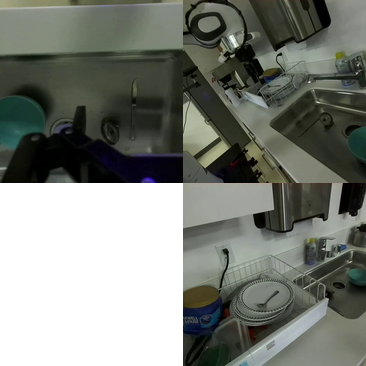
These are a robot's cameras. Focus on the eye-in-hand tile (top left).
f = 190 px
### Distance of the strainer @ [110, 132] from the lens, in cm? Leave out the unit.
62.7

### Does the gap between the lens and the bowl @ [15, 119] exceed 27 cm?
Yes

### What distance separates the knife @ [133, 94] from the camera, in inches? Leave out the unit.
23.5

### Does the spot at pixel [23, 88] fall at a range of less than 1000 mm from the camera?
Yes

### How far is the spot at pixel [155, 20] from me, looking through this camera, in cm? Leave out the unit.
40.5

